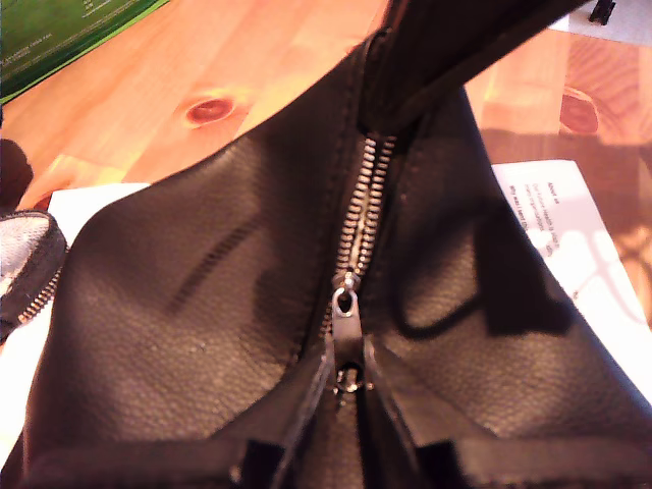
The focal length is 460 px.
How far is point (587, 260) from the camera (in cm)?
23.8
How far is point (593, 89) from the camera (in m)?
0.304
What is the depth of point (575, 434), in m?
0.118
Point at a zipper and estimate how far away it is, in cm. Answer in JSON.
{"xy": [340, 323], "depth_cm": 12.3}
